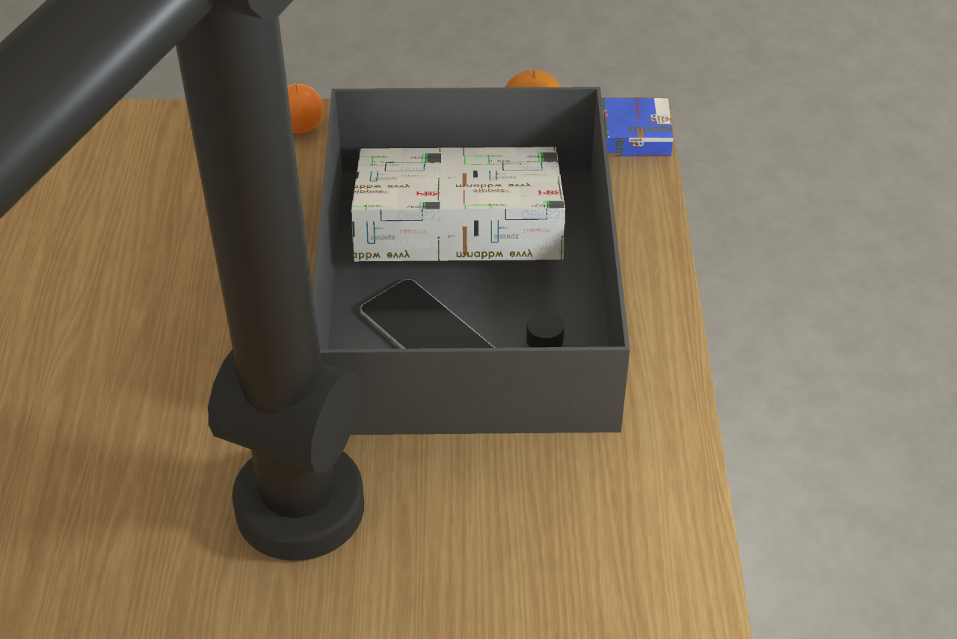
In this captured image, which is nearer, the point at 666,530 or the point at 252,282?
the point at 252,282

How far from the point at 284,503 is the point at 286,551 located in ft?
0.146

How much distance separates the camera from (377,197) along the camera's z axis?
155.1 centimetres

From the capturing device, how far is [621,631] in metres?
1.298

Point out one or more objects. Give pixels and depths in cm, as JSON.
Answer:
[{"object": "cap", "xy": [545, 330], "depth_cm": 151.6}, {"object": "phone", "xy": [418, 319], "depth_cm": 154.7}]

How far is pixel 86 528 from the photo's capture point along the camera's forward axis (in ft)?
4.512

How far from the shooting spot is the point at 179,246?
164.1cm

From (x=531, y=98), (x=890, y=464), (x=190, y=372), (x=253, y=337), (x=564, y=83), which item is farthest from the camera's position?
(x=564, y=83)

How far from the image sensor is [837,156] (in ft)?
9.954

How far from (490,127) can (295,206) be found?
61.9cm

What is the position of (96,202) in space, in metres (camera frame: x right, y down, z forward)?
(-0.439, -0.134, 1.692)

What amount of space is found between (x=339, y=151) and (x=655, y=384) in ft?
1.539

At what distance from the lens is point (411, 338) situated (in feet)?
5.013

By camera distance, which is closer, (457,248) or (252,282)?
(252,282)

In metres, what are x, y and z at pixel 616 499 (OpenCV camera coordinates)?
(0.131, 0.171, 1.398)

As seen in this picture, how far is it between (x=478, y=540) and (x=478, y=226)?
0.346 meters

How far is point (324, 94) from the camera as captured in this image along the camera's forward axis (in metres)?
3.179

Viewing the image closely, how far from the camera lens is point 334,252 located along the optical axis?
1.615m
